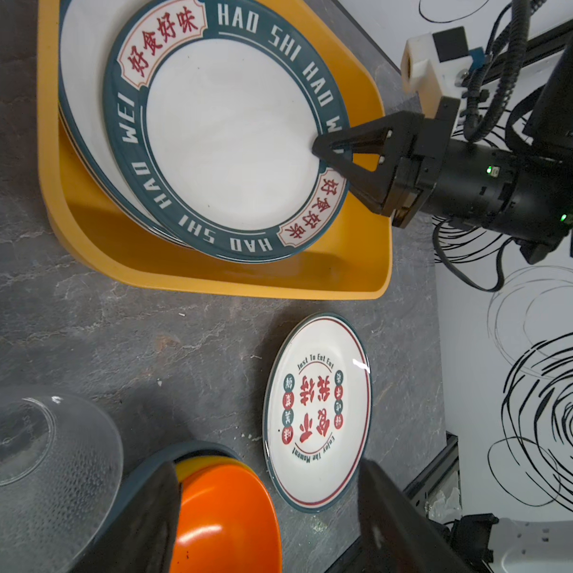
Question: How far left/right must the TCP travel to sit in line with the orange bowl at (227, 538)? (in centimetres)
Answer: Around 2.9cm to the left.

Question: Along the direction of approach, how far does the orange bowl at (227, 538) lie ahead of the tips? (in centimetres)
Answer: I'd say 7.3cm.

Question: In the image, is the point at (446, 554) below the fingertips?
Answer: Yes.

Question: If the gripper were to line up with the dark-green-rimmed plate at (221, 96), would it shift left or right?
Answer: Easy: left.

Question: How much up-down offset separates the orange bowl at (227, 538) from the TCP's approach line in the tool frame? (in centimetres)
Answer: Approximately 16.8cm down.

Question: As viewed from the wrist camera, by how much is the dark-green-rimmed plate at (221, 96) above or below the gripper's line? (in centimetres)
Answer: About 10.3cm up.

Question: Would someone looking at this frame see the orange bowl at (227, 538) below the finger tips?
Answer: Yes.

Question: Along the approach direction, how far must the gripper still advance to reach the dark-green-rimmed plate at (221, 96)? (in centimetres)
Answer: Approximately 23.4cm.

